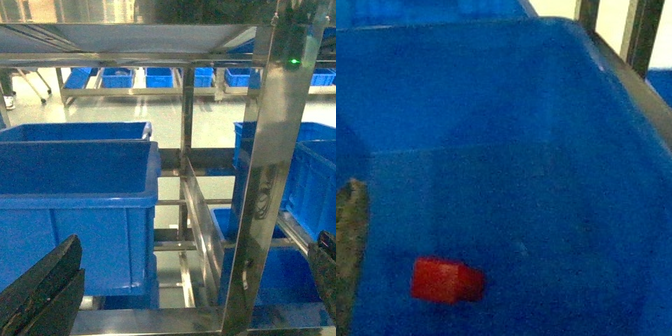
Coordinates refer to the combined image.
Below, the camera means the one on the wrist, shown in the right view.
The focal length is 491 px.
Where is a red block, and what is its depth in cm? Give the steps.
Pixel: (447, 280)
Opposite edges: (445, 303), (452, 261)
Size in the image = √((452 - 445)² + (303 - 261)²) = 43 px
Real size ≈ 3.5 cm
Distance from the camera = focal length × real size / size in the image = 491 × 3.5 / 43 = 40.0 cm
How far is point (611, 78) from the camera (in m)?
0.419
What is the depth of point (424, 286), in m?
0.396
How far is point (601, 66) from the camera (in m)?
0.444
